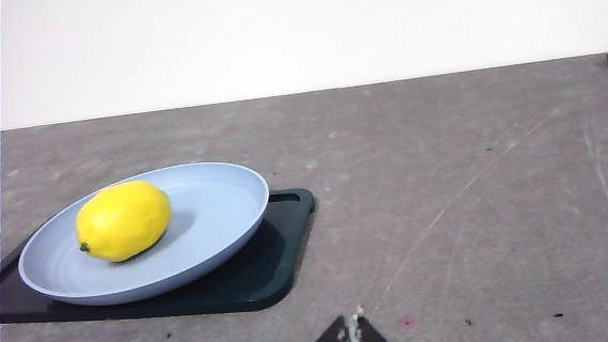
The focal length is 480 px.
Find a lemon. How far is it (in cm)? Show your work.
Location: (126, 216)
Edges: (113, 185), (133, 255)
Size in the image = √((133 − 113)² + (255 − 185)²) = 73 px
Real size ≈ 5.8 cm
Distance = focal length × real size ÷ size in the image = 480 × 5.8 ÷ 73 = 38.1 cm
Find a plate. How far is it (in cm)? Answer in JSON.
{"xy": [219, 199], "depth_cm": 44.5}
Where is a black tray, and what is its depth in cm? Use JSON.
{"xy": [258, 277], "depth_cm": 34.9}
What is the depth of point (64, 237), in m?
0.411
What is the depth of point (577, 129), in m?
0.488
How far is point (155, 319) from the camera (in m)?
0.336
